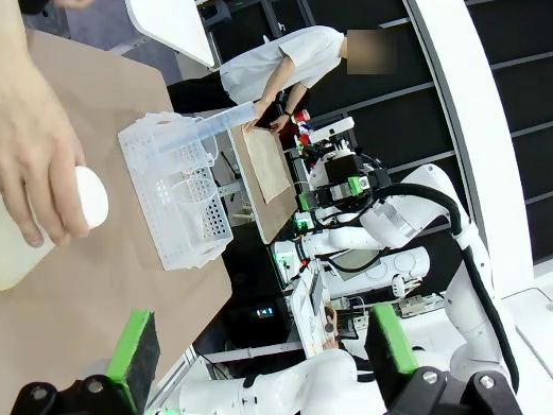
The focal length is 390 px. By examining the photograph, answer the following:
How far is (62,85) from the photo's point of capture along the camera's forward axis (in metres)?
0.515

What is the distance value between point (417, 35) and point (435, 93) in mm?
783

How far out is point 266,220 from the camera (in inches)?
72.16

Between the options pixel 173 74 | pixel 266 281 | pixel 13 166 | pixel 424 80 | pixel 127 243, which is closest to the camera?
pixel 13 166

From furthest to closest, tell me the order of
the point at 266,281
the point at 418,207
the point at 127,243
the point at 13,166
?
the point at 266,281 → the point at 418,207 → the point at 127,243 → the point at 13,166

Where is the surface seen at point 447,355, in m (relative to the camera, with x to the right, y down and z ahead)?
(1.720, 1.468, 3.393)

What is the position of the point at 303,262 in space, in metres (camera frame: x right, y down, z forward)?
(0.134, 0.278, 1.920)

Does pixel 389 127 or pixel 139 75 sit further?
pixel 389 127

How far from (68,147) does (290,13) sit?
5115 millimetres

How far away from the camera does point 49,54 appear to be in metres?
0.495

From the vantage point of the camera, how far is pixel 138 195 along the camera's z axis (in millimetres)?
664

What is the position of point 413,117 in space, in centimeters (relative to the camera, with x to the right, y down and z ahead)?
(171.7, -112.7, 451.8)

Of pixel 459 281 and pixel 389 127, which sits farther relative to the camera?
pixel 389 127

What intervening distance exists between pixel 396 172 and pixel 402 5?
223.7cm

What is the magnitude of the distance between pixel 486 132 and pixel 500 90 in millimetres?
577

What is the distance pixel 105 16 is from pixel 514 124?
458.5cm

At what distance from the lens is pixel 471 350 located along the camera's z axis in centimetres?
67.5

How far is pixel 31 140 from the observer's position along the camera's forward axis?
23.7 centimetres

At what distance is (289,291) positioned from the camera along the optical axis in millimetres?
1883

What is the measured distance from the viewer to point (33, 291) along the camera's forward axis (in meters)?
0.375

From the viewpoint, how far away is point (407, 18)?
14.317 feet

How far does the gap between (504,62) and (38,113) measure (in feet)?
16.802

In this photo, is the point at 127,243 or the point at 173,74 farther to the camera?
the point at 173,74
